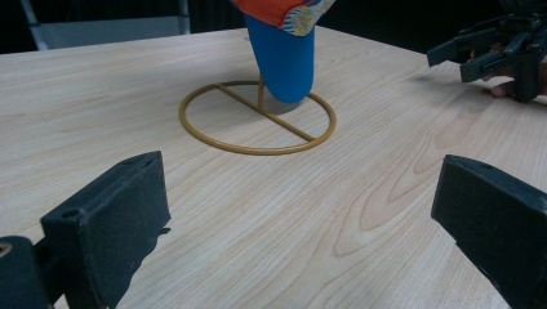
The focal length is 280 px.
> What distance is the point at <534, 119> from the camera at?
34.6 centimetres
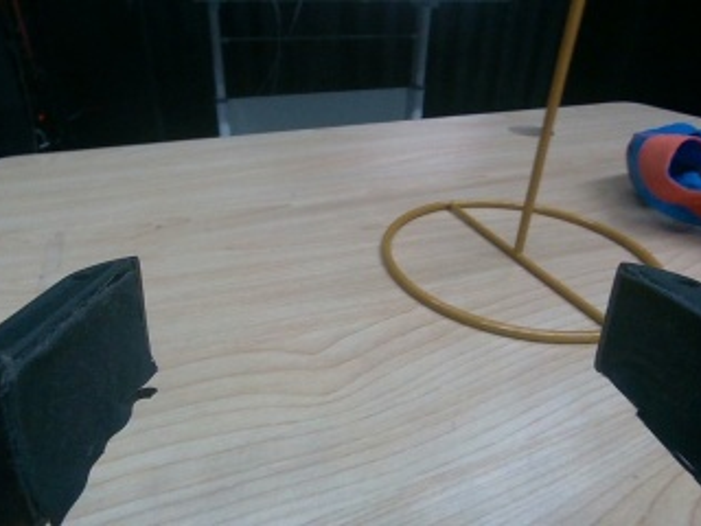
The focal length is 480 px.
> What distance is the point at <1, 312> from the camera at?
22.7 centimetres
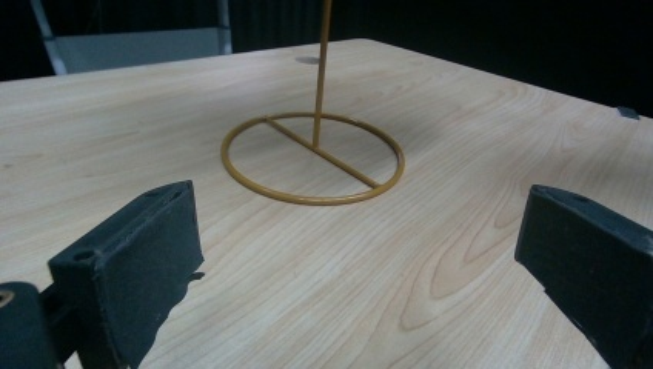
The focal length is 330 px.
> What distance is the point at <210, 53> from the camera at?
172.5 centimetres
